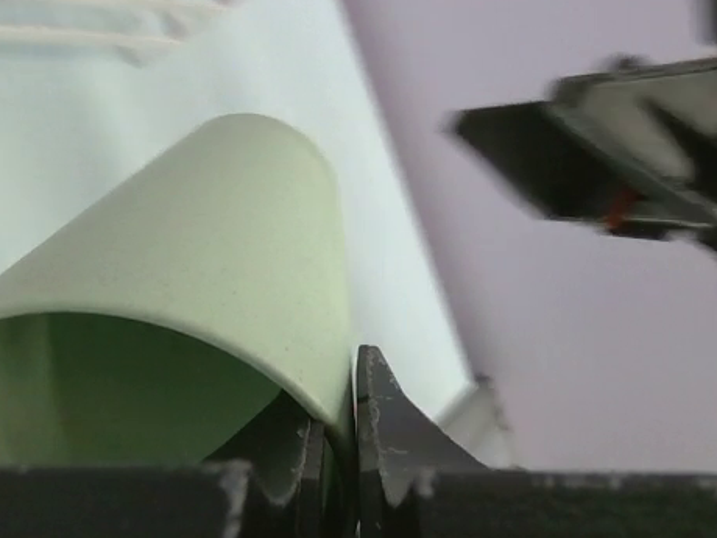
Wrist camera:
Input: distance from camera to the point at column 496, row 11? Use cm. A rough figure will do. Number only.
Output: 75
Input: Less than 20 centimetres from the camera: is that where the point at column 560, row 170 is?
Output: no
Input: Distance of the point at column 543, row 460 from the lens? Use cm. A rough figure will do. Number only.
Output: 87
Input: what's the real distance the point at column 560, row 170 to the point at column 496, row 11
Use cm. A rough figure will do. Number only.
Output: 50
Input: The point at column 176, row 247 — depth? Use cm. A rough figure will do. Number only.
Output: 11
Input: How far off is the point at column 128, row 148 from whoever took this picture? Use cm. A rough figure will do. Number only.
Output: 47
